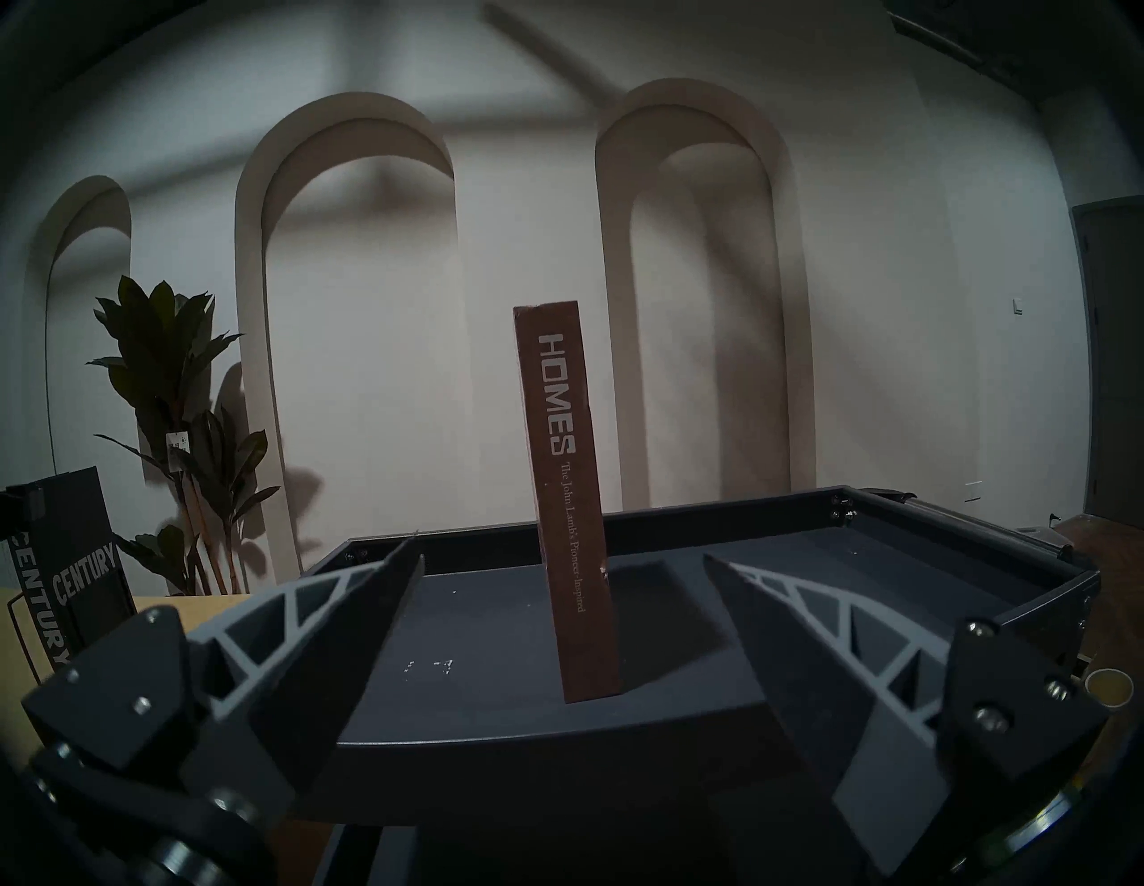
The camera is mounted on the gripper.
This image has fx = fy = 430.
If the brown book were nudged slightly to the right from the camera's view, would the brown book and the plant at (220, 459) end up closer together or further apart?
Further apart.
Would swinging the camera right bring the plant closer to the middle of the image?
No.
